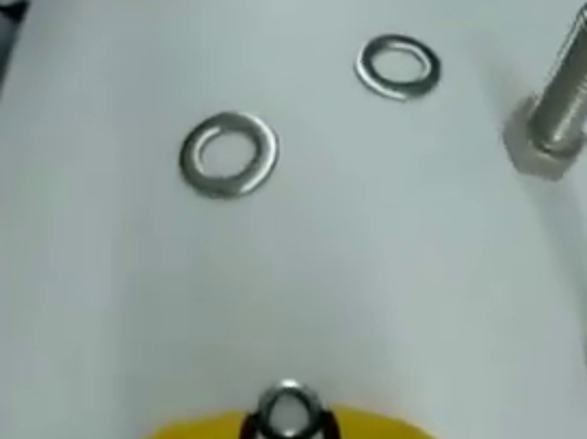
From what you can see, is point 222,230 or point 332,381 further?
point 222,230

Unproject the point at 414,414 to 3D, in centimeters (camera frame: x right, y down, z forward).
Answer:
(3.6, 5.8, 12.5)

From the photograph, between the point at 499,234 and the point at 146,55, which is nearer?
the point at 499,234

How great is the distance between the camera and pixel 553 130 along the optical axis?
0.138 m

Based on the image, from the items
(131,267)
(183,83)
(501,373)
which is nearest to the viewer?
(501,373)

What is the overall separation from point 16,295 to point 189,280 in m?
0.071

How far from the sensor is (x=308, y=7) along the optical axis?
20.1cm

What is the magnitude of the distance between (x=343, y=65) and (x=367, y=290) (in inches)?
3.74

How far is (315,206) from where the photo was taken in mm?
156

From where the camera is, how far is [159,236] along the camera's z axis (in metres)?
0.156

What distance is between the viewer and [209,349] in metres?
0.138

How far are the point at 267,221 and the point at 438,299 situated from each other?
0.062 m

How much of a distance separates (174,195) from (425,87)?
0.348 ft

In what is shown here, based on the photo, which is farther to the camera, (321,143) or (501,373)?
(321,143)

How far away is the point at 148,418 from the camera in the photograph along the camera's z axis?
0.130 metres

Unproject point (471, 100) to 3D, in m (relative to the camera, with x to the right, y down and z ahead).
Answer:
(0.071, -0.047, 0.171)

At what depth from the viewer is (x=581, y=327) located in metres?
0.129

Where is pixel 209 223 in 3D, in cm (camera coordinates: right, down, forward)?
(-2.9, 0.2, 15.7)

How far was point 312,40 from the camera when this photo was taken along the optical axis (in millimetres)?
191

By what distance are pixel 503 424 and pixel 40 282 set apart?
0.545ft

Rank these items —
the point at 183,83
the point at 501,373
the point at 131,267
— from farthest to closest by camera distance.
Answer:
the point at 183,83, the point at 131,267, the point at 501,373

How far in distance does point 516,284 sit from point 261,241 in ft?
0.284

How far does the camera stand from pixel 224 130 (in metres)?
0.172
